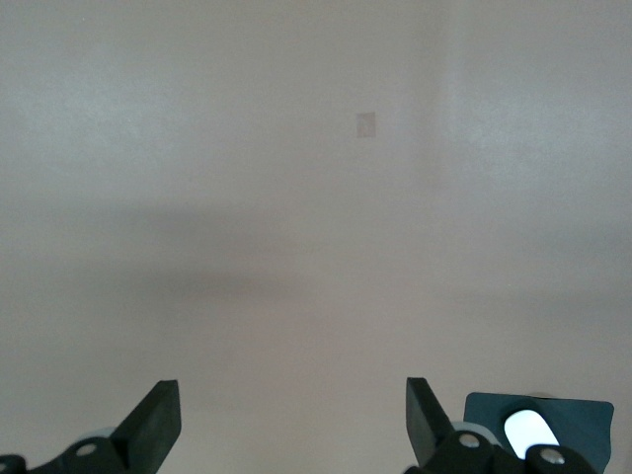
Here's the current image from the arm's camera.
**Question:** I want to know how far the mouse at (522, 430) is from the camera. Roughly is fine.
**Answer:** 0.52 m

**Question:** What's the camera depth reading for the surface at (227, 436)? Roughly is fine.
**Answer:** 0.57 m

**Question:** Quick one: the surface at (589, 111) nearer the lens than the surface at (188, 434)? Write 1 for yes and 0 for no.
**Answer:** 1

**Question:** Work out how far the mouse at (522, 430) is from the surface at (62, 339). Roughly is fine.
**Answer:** 0.67 m

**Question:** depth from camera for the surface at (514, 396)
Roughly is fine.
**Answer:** 0.53 m

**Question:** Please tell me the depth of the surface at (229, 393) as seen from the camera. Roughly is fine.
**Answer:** 0.55 m

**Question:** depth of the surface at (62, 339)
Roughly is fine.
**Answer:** 0.55 m

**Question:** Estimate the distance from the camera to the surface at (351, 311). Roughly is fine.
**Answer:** 0.52 m

